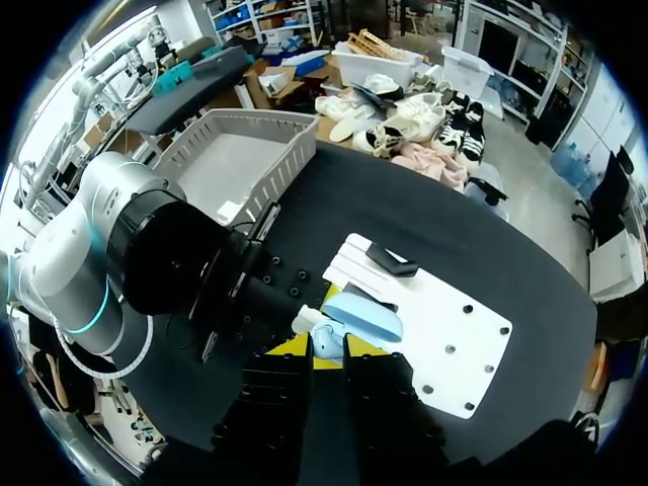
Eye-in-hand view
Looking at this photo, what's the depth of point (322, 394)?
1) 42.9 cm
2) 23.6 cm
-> 2) 23.6 cm
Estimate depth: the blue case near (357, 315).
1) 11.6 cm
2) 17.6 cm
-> 1) 11.6 cm
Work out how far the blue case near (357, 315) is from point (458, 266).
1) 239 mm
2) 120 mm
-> 1) 239 mm
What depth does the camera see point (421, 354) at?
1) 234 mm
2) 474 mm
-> 1) 234 mm
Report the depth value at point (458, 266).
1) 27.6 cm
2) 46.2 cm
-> 1) 27.6 cm
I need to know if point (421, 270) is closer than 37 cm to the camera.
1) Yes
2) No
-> 1) Yes
